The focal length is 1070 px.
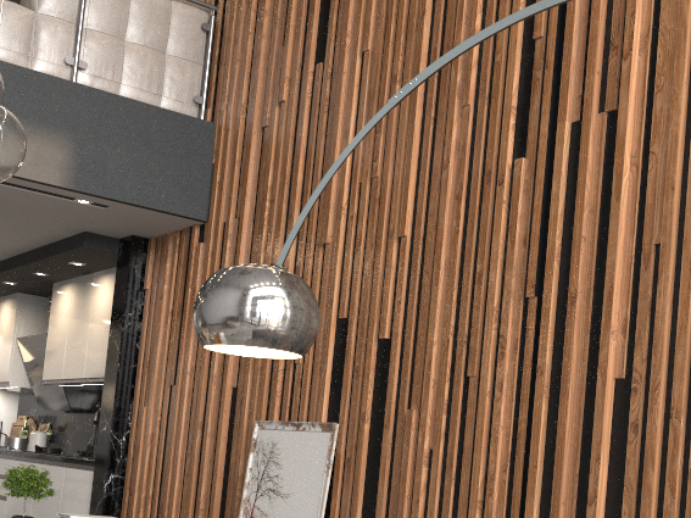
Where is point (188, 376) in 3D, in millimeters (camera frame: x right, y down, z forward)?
(-935, 692, 6272)

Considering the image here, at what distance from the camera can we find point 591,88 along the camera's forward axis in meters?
4.11

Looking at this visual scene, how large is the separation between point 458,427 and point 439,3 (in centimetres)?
193

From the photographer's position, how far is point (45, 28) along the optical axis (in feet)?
19.8

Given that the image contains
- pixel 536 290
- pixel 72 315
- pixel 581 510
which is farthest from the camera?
pixel 72 315

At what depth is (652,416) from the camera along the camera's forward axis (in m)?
3.58

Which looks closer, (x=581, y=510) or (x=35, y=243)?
(x=581, y=510)

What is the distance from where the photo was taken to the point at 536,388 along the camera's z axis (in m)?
4.01

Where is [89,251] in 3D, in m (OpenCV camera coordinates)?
(-1.73, -0.05, 7.16)

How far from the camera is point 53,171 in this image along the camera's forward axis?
588 centimetres

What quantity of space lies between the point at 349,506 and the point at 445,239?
1280 mm

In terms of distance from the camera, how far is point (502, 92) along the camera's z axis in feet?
14.9

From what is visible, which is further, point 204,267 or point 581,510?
point 204,267

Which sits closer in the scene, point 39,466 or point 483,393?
point 483,393

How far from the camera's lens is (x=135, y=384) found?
6830 mm

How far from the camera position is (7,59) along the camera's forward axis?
5.92m

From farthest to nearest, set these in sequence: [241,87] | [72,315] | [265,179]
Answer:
[72,315] > [241,87] > [265,179]

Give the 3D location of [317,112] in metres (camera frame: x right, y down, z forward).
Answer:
(-0.15, -0.75, 5.67)

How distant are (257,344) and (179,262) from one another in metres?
4.19

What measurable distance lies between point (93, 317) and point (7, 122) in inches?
192

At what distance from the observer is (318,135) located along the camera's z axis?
18.4 ft

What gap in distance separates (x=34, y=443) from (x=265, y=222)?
4370mm

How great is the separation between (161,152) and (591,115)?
297 cm
